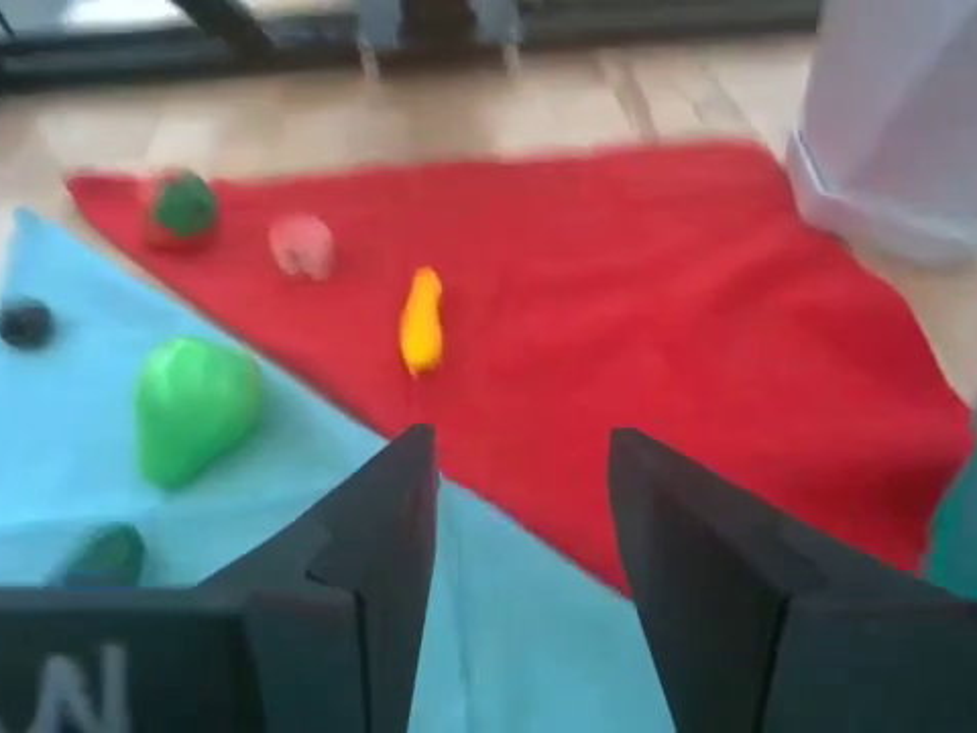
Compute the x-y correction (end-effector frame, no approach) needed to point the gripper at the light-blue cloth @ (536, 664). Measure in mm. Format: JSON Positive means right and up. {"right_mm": 16, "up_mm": -115}
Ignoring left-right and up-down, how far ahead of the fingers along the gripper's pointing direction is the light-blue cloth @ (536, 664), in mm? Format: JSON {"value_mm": 74}
